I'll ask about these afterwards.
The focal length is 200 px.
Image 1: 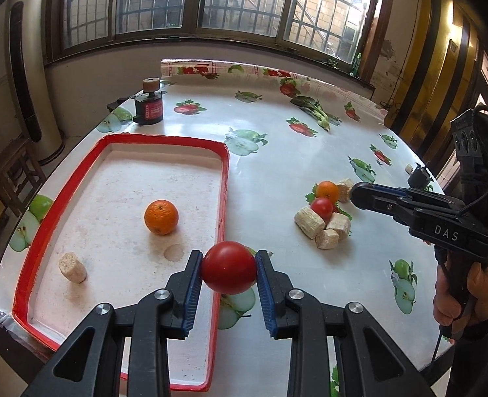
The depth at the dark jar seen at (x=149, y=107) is 12.9 inches.
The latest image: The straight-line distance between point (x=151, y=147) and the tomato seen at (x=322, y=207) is 10.4 inches.
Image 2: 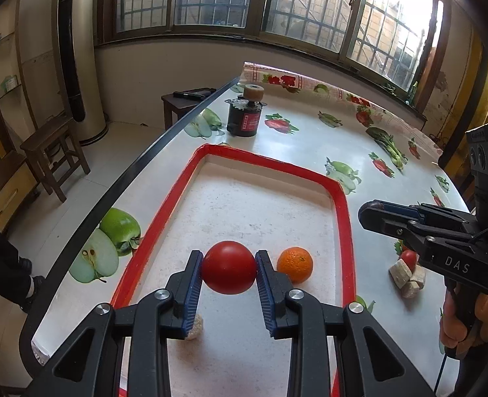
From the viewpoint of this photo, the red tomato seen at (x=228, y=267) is 4.0 inches away.
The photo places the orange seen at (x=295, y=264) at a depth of 6.8 inches.
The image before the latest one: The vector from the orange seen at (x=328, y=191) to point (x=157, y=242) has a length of 9.0 inches.
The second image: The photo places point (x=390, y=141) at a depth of 18.5 inches.
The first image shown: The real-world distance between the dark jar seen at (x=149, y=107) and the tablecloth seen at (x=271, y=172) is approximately 10.2 inches.
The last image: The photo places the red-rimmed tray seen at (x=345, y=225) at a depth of 8.9 inches.
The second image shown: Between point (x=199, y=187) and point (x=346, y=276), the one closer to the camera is point (x=346, y=276).
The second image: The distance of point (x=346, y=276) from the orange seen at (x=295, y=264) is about 2.7 inches.
